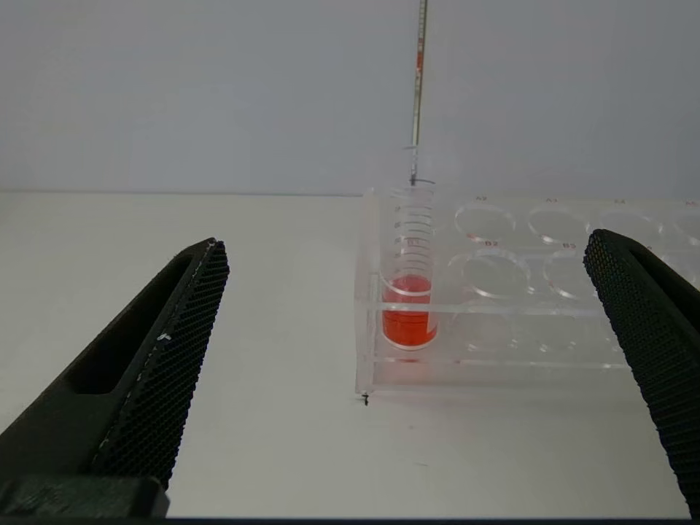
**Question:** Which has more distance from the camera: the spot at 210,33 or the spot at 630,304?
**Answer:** spot at 210,33

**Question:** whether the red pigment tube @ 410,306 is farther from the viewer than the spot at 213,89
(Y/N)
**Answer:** N

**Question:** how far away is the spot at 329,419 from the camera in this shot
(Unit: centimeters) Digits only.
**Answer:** 23.3

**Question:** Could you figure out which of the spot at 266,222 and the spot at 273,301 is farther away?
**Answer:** spot at 266,222

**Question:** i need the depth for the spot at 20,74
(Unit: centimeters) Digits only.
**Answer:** 32.8

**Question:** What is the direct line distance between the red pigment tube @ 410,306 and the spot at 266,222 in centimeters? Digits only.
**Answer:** 17.5

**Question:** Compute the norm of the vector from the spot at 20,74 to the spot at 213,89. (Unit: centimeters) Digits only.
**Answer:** 13.0

